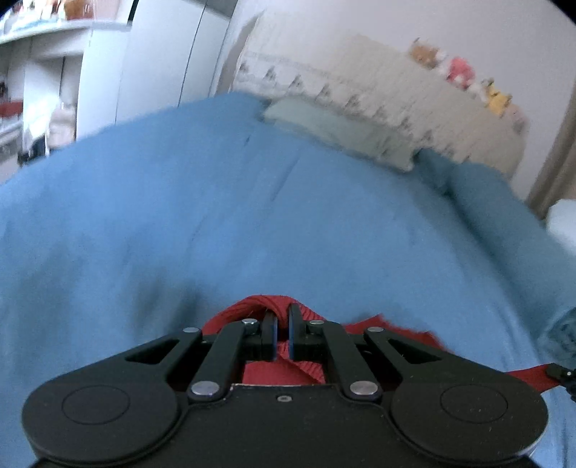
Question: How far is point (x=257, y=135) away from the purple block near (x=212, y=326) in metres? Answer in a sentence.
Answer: This image doesn't seem to have a purple block in it.

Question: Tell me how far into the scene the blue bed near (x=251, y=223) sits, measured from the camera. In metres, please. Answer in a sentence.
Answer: Relative to the camera, the blue bed near (x=251, y=223) sits at a depth of 0.406 m.

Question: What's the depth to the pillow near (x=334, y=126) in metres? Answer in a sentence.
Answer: The scene depth at the pillow near (x=334, y=126) is 0.999 m.

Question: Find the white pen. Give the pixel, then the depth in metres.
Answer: I can't see the white pen here.

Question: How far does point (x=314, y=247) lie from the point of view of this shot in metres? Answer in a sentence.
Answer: Seen from the camera, point (x=314, y=247) lies at a depth of 0.409 m.

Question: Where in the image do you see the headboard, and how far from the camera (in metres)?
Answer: (x=396, y=83), 1.165 m

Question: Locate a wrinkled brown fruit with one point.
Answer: I don't see any wrinkled brown fruit in this image.

